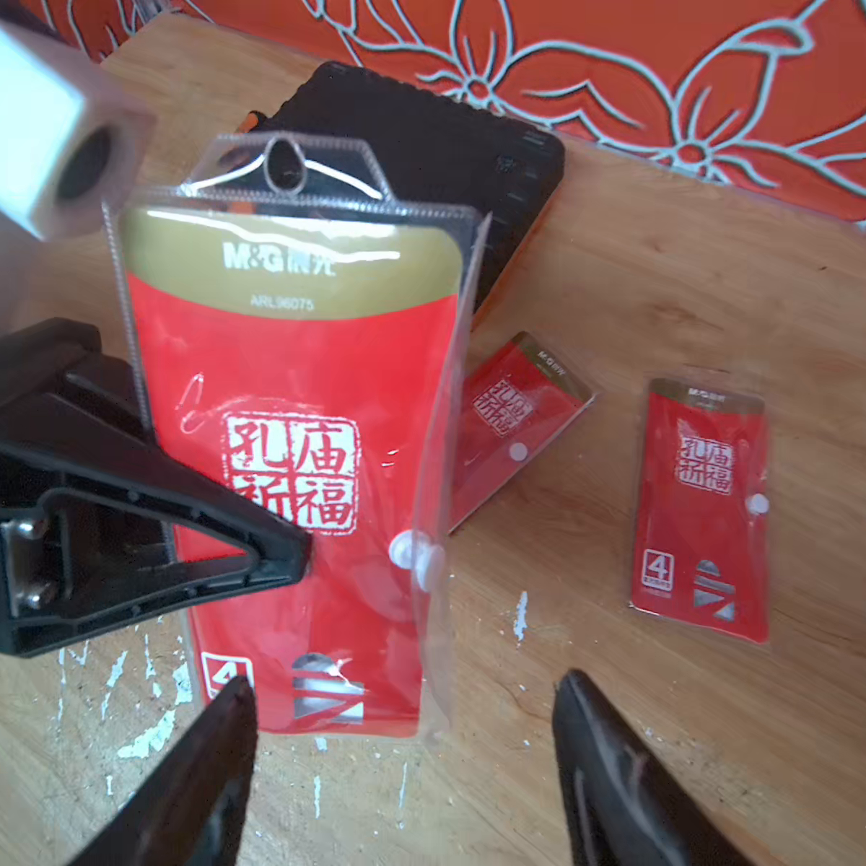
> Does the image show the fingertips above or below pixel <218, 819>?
above
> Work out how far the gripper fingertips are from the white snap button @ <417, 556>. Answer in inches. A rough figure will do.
2in
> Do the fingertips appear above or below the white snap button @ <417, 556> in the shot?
below
